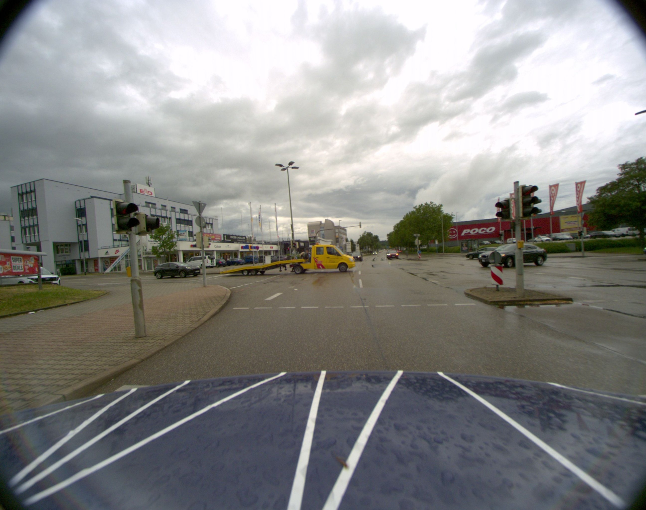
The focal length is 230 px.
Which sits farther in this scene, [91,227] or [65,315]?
[91,227]

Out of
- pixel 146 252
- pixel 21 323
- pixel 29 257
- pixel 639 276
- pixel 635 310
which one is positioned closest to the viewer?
pixel 635 310

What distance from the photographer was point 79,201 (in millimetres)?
42309

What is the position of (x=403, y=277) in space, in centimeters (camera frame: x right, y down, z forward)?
(465, 116, 1333)

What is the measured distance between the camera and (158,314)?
679 cm

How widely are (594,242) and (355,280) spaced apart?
35728 mm

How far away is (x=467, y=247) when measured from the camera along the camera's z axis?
1839 inches

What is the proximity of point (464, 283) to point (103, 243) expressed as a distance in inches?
2242

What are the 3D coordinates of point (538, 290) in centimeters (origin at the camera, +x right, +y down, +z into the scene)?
(735, 113, 777)

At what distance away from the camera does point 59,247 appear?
4531 cm

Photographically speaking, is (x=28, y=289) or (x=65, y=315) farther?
(x=28, y=289)

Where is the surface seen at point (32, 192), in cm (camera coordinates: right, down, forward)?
(-5169, -1149, 4018)

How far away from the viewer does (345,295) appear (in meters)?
8.72

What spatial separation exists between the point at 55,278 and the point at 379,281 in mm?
23125

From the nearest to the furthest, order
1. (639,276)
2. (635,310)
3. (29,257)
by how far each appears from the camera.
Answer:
1. (635,310)
2. (29,257)
3. (639,276)

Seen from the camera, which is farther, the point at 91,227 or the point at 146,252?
the point at 91,227

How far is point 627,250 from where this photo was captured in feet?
76.4

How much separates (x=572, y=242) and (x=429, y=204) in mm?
34305

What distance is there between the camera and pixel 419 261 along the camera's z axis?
87.7 ft

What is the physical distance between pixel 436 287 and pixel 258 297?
7.45 m

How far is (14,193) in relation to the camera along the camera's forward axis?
41.4 metres

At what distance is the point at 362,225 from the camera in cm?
3440

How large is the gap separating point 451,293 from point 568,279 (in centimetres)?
594
